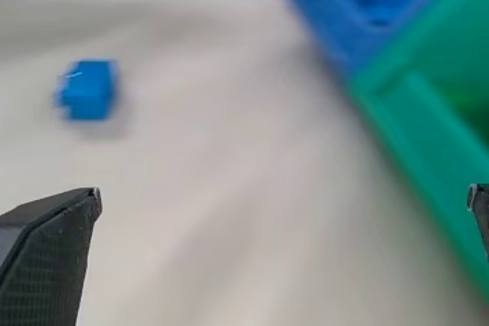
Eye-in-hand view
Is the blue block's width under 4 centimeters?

yes

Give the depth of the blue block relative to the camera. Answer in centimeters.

approximately 25.6 centimeters

